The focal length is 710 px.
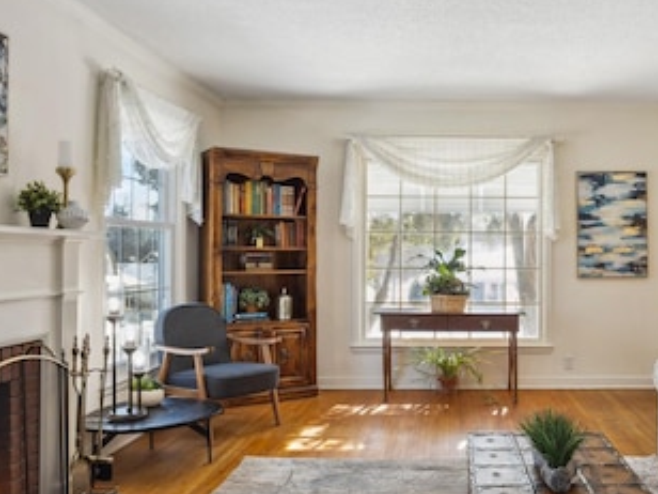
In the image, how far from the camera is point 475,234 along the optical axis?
6.12 m

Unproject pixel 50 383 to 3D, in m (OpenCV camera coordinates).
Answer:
(-1.21, 0.61, 3.50)

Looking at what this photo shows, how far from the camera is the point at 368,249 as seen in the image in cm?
623

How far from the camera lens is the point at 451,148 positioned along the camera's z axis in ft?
19.6

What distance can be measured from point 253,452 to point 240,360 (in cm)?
137

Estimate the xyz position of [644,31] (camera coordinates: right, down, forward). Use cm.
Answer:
(181, -125, 387)

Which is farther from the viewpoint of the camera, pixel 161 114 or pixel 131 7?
pixel 161 114

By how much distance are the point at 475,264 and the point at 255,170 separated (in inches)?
78.6

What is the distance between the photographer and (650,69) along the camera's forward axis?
4.66m

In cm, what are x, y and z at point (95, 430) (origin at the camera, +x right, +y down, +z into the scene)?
(-117, 95, 397)

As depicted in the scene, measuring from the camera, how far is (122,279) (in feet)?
15.7

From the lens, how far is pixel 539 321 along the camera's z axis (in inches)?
235

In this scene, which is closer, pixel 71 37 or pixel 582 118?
pixel 71 37

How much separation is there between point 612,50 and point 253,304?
3321mm

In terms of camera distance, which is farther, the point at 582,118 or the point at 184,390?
the point at 582,118

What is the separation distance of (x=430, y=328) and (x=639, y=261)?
1.93 metres

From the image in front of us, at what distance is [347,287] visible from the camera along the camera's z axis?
618cm

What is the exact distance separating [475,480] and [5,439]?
1.99 meters

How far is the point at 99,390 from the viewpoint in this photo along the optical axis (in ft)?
14.3

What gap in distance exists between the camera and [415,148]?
238 inches

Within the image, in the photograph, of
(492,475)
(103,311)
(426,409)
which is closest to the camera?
(492,475)

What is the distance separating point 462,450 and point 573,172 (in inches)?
111

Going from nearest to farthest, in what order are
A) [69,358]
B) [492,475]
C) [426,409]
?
[492,475] → [69,358] → [426,409]
